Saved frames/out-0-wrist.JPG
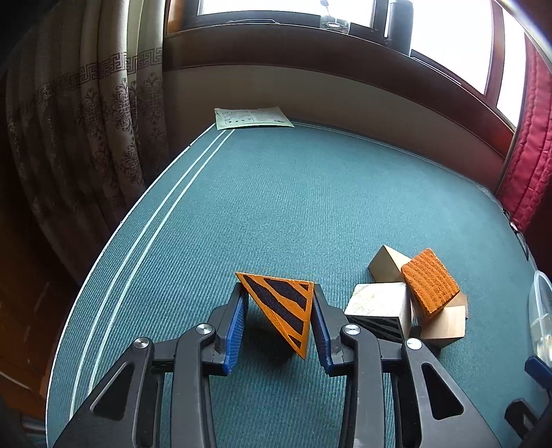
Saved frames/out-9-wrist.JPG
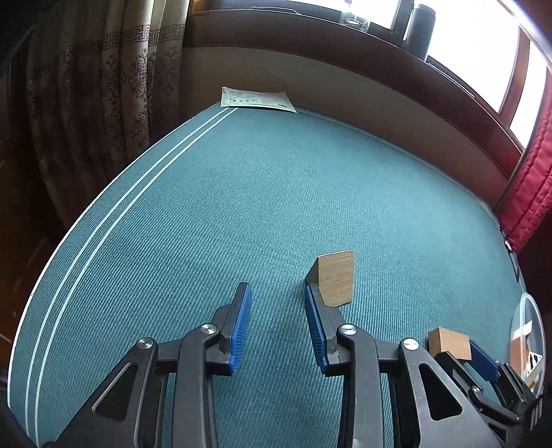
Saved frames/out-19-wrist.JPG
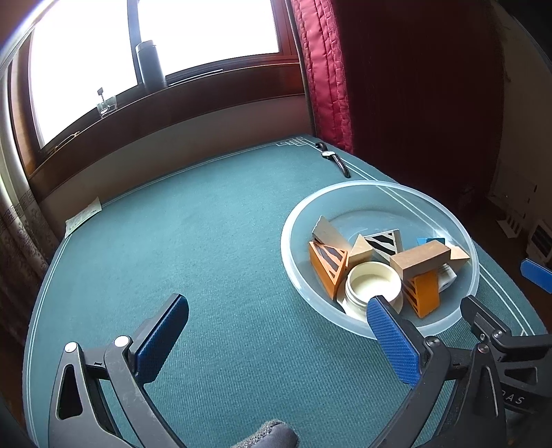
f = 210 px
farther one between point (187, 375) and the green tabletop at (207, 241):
the green tabletop at (207, 241)
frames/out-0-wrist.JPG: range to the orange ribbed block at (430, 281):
11 centimetres
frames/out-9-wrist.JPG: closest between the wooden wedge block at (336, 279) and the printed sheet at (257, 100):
the wooden wedge block
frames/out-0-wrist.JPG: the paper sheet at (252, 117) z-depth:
37 centimetres
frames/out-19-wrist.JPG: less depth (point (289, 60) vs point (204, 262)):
point (204, 262)
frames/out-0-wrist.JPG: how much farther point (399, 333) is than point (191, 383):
7 centimetres
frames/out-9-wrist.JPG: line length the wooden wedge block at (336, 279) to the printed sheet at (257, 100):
38 centimetres
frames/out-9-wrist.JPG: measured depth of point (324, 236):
18 centimetres
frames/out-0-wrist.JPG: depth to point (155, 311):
12 centimetres
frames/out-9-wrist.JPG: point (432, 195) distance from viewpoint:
29 centimetres
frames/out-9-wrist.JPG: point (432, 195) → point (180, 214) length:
38 centimetres
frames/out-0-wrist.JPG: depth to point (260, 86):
41 centimetres
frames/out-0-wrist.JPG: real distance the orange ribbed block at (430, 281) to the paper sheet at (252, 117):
40 centimetres
